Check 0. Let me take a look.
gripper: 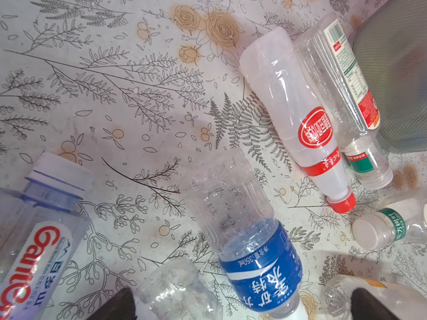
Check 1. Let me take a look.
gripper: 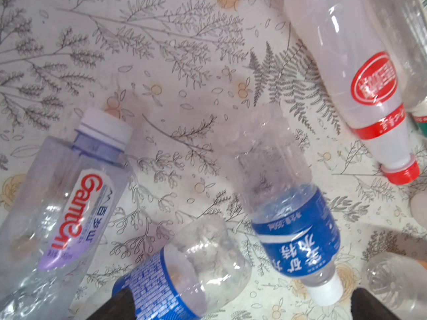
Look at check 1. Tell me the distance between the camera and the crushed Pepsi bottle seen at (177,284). Close to 14.7 centimetres.
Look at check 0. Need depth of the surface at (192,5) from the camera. Maybe 26.0 centimetres.
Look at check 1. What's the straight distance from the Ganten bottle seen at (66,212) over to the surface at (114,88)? Best guess: 10.5 centimetres.
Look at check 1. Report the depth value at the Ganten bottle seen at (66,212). That's 15.1 centimetres.
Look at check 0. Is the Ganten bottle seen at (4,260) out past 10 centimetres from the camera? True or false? True.
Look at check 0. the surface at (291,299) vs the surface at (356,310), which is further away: The surface at (291,299) is more distant.
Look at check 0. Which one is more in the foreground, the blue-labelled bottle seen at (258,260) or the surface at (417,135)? The blue-labelled bottle seen at (258,260) is nearer.
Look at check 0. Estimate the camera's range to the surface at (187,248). Approximately 21.0 centimetres.
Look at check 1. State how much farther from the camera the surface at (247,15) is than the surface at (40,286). Estimated 7.0 centimetres.
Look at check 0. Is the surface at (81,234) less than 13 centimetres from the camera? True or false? False.
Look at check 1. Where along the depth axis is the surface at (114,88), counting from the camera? I'd say 20.8 centimetres.
